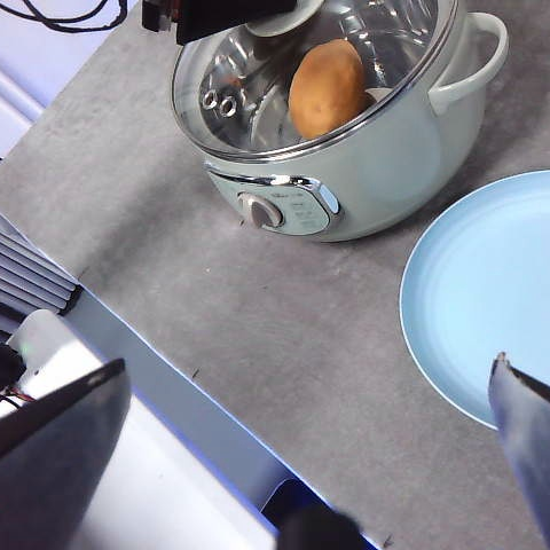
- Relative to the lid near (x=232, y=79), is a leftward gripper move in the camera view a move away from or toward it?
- toward
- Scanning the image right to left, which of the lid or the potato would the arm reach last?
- the lid
